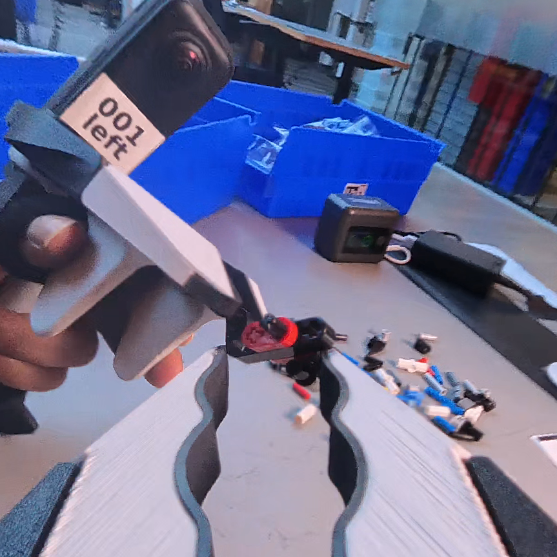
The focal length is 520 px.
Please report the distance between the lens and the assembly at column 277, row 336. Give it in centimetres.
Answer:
13.8 centimetres
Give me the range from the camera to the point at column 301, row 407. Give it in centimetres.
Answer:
33.2 centimetres
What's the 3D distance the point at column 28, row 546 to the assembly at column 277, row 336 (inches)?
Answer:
3.2 inches
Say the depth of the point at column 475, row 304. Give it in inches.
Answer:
22.2 inches
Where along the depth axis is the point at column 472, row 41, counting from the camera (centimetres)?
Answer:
521.0 centimetres
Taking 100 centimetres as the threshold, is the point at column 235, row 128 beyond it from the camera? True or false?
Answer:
false
